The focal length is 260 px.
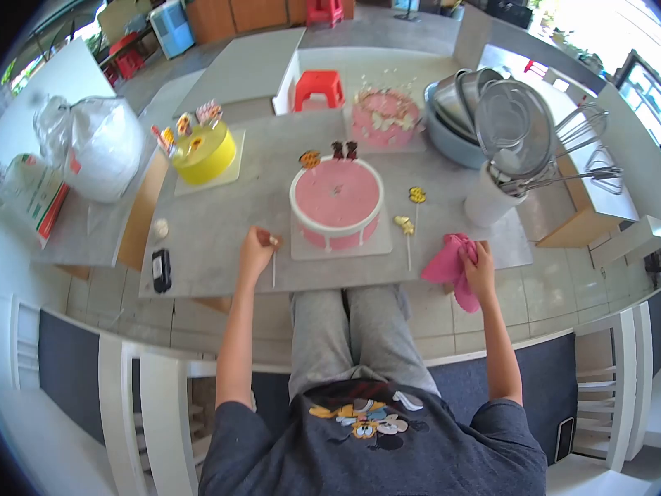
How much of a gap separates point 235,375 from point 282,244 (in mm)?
285

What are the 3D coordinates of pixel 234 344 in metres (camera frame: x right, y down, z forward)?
(-0.157, 0.153, 0.367)

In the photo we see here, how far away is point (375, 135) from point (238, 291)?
0.471m

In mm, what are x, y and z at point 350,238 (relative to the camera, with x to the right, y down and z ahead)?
(41, -19, 519)

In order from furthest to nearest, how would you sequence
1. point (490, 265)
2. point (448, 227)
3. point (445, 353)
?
point (445, 353), point (448, 227), point (490, 265)

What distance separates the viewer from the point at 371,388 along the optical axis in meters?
0.383

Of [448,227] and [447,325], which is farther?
[447,325]

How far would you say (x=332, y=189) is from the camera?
477 mm

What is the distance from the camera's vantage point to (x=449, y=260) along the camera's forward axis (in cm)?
46.8

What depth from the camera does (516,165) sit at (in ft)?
1.246

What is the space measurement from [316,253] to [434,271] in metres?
0.244

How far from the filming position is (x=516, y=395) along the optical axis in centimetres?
28.7

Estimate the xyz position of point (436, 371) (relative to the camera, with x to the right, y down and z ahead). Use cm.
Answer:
(28.0, 33.0, 58.0)

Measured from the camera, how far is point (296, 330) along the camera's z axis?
508 millimetres

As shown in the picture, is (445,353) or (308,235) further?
(445,353)

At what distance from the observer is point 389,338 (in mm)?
476

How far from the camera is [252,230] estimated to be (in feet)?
1.593

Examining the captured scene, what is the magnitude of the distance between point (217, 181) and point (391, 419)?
0.653 meters

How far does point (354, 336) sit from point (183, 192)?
593 mm

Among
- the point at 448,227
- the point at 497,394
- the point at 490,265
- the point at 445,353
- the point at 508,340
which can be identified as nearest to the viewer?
the point at 497,394

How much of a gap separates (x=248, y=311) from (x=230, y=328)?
43 mm

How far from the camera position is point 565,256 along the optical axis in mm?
954
